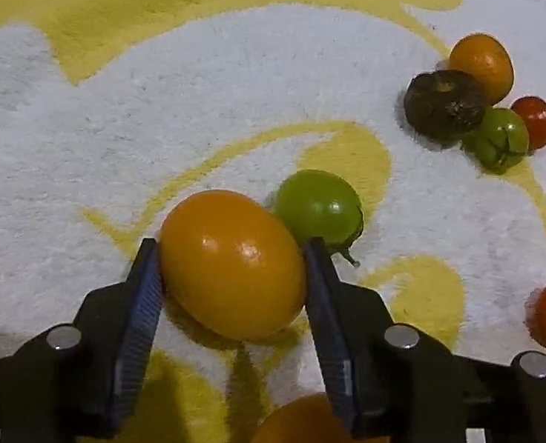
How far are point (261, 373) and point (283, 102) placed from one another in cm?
11.0

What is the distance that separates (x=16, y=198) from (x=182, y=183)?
0.057 meters

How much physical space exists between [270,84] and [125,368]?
14.3 cm

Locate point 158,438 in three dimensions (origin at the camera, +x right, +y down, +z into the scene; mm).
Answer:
(-30, 62, 115)

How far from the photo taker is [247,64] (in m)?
0.190

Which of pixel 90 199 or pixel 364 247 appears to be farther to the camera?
pixel 364 247

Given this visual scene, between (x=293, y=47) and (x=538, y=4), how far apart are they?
10.49 inches

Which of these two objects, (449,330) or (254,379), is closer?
(254,379)

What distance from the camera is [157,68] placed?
0.172 metres

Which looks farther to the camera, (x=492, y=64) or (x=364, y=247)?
(x=492, y=64)

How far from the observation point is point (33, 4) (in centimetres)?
16.3

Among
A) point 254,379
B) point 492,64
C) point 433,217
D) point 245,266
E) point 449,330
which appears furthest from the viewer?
point 492,64

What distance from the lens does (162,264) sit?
11.6 cm

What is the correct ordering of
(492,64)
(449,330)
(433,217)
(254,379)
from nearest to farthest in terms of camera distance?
(254,379) → (449,330) → (433,217) → (492,64)

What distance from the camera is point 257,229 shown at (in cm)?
11.5

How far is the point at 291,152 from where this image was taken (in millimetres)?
176

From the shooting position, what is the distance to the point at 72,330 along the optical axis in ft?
0.259

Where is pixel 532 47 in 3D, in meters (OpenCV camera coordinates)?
(0.191, -0.114, 0.274)

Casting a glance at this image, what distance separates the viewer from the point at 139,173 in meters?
0.150

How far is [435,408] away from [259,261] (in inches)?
2.32

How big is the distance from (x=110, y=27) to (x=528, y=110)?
0.206 meters

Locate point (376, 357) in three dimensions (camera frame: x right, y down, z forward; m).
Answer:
(0.019, 0.025, 0.080)

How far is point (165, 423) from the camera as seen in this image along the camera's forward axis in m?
0.118
